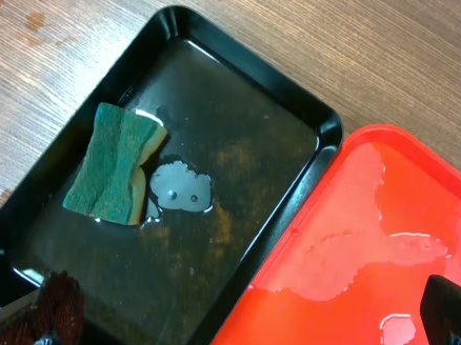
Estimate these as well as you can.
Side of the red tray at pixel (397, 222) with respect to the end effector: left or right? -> It's right for the red tray at pixel (397, 222).
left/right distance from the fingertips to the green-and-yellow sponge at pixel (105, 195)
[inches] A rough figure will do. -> I'd say 5in to the left.
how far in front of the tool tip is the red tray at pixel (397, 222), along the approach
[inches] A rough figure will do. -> 8in or so.
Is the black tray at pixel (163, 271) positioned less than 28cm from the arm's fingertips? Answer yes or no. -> Yes
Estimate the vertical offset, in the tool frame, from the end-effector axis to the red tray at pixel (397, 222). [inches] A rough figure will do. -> Move 4in down.
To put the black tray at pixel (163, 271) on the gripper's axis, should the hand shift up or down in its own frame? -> Move the gripper down.
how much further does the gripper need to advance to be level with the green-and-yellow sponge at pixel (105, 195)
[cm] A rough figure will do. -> Approximately 17cm.
